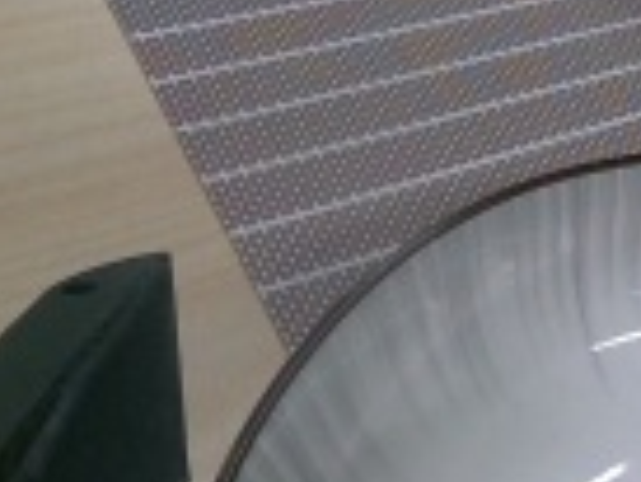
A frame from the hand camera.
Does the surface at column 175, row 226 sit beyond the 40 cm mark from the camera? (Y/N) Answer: N.
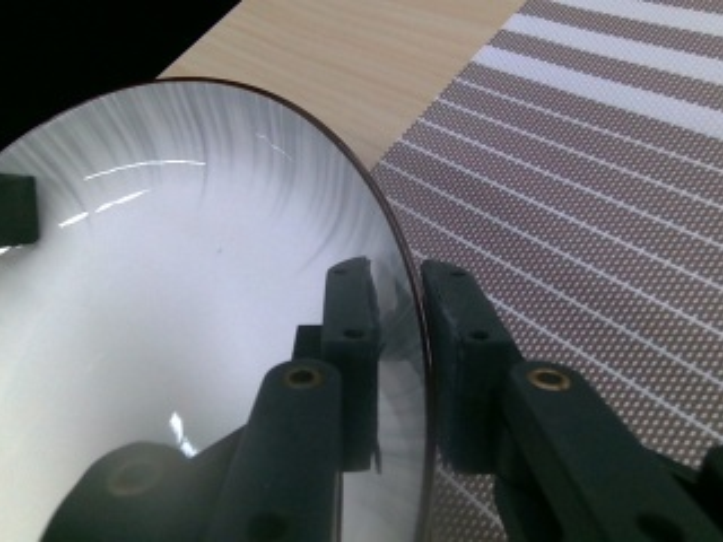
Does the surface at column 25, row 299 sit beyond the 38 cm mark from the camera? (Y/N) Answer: N.
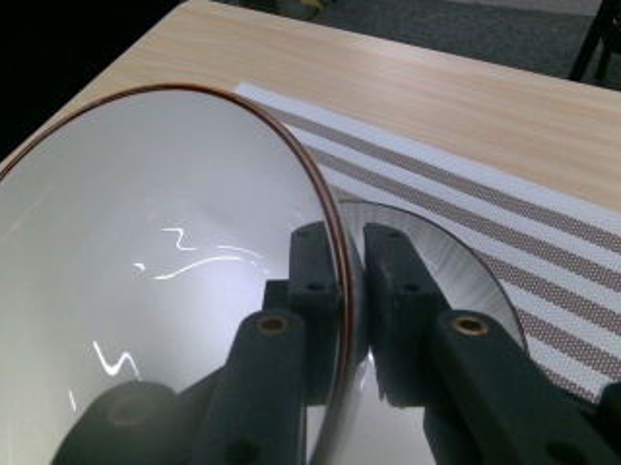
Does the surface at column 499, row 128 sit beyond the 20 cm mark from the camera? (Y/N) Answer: Y.
